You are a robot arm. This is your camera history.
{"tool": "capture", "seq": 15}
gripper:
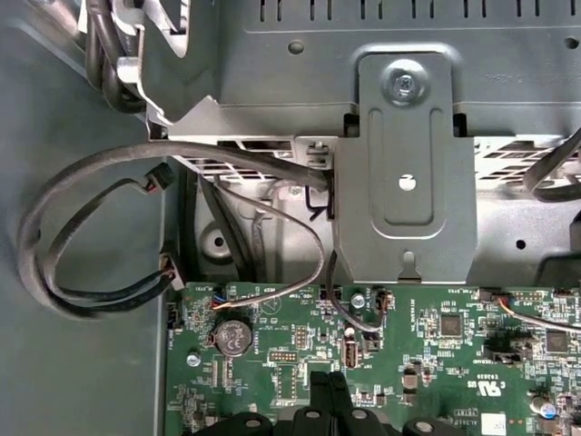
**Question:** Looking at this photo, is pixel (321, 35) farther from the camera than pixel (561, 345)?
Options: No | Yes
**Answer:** No

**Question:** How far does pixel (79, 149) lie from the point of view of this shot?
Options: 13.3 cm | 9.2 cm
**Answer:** 13.3 cm

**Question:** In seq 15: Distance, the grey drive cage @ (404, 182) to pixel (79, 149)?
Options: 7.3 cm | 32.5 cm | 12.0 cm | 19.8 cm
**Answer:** 12.0 cm

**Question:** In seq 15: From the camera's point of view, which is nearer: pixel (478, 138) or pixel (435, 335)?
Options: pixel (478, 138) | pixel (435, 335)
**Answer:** pixel (478, 138)

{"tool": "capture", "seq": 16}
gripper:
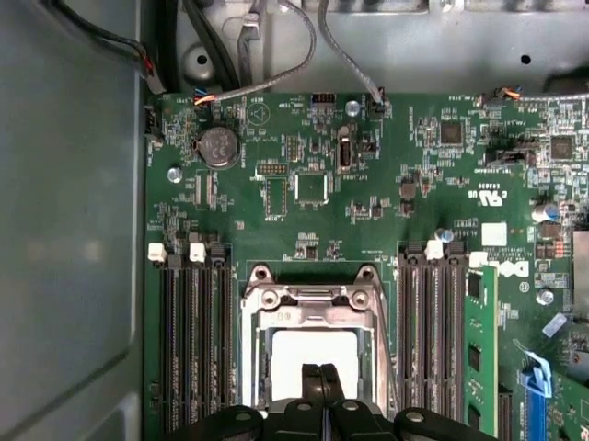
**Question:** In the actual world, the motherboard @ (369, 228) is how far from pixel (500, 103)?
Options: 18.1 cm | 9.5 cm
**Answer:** 9.5 cm

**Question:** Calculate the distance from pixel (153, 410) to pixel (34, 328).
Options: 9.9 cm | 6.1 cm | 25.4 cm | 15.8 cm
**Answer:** 9.9 cm

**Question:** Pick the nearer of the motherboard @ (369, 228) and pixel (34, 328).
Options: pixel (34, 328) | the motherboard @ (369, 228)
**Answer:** pixel (34, 328)

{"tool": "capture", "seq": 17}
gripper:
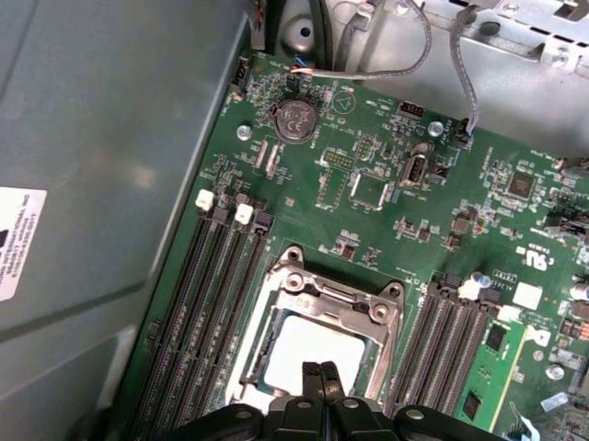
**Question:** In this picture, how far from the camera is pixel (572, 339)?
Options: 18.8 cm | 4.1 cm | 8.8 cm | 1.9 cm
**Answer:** 18.8 cm

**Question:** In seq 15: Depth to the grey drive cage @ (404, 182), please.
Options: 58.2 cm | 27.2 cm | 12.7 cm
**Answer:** 12.7 cm

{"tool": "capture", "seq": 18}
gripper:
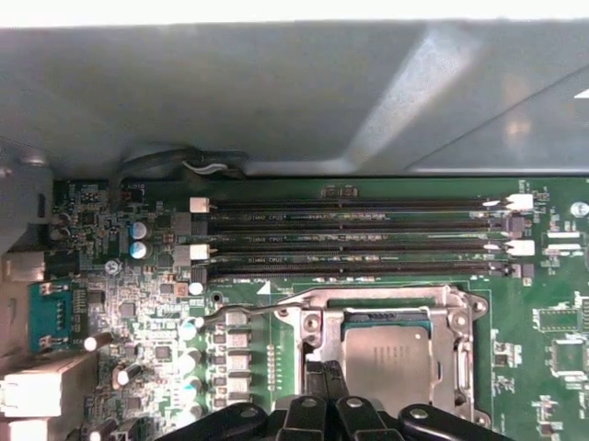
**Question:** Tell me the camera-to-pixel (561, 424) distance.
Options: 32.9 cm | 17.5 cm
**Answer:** 17.5 cm

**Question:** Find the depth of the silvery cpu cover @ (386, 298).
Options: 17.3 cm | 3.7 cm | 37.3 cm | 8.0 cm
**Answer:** 17.3 cm

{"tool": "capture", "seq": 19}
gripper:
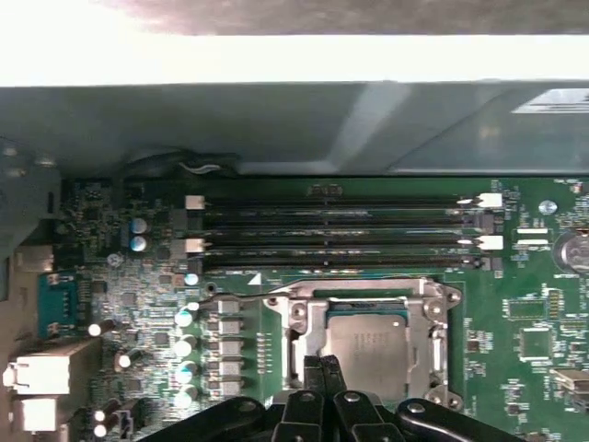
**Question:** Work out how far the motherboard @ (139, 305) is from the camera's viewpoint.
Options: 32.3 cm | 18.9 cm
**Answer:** 18.9 cm

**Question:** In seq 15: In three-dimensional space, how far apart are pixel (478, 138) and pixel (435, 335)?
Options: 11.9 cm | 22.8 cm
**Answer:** 11.9 cm

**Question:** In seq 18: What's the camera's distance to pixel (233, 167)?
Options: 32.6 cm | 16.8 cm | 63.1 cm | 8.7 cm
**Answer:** 16.8 cm

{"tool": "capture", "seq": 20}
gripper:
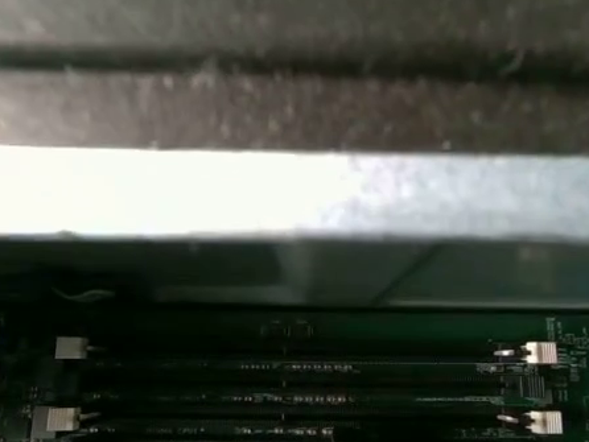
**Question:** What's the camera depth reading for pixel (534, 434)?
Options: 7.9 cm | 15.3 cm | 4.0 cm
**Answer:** 15.3 cm

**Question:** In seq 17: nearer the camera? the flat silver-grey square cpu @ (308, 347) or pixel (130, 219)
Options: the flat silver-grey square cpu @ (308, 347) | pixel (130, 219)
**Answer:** pixel (130, 219)

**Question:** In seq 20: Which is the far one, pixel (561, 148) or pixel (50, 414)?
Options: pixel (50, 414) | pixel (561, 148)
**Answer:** pixel (50, 414)

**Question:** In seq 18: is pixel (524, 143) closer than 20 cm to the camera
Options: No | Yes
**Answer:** Yes

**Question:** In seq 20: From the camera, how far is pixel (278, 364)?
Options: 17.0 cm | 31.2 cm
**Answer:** 17.0 cm

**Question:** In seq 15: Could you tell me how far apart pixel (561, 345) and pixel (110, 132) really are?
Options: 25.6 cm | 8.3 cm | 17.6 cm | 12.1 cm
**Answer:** 25.6 cm

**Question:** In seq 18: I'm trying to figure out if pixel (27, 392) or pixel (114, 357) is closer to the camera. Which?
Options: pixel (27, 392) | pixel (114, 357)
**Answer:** pixel (27, 392)

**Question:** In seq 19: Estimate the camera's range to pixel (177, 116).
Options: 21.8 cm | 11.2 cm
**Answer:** 11.2 cm

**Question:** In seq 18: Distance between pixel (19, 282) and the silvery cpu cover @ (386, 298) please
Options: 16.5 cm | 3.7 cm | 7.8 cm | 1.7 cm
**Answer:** 16.5 cm

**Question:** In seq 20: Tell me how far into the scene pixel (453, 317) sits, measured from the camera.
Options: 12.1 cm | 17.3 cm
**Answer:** 17.3 cm

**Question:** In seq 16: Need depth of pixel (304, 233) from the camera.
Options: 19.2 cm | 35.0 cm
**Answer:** 19.2 cm

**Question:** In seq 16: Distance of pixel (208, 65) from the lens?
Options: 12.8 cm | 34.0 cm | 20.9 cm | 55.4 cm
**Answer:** 20.9 cm

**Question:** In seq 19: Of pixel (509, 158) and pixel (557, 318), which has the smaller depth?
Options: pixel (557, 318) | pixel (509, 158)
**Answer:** pixel (509, 158)

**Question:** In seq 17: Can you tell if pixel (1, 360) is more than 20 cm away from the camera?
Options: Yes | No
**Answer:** No

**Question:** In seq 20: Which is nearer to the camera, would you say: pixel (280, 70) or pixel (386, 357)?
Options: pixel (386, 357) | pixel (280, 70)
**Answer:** pixel (280, 70)

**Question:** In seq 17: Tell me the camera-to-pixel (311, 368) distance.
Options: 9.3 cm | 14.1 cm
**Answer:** 14.1 cm

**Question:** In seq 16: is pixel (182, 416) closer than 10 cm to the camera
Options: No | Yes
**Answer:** No

